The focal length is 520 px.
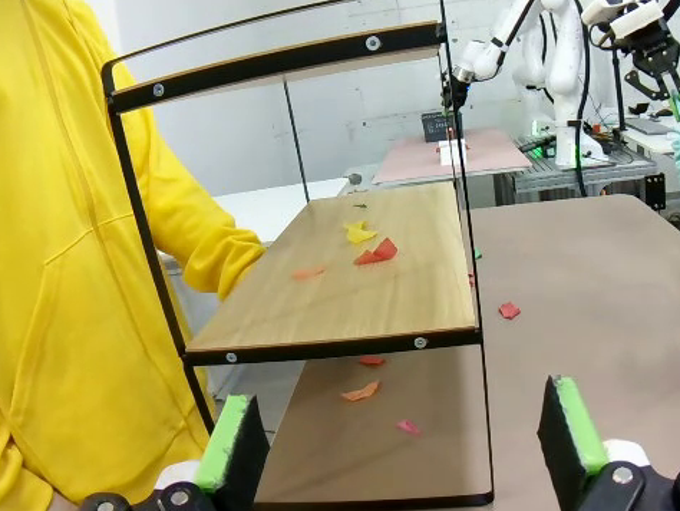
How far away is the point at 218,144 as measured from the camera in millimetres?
2538

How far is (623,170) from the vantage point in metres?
1.77

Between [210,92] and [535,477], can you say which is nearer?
[210,92]

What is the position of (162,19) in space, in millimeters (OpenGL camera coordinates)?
(-802, 1048, -2070)

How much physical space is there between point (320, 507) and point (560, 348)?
1.049 feet

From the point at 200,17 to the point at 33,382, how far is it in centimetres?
243.3

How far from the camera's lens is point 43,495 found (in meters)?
0.42

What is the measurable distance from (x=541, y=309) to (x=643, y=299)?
0.14m

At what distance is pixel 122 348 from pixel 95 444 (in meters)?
0.12

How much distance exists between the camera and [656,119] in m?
2.25

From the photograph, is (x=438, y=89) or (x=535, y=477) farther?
(x=438, y=89)

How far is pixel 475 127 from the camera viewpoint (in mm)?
3337

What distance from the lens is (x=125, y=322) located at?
563 mm

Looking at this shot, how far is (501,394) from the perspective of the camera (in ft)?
1.61

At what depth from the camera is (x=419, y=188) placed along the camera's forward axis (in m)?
0.66

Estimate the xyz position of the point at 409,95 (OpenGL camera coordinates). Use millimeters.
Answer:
(483, 1119, -3500)

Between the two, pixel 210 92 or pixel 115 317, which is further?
pixel 115 317
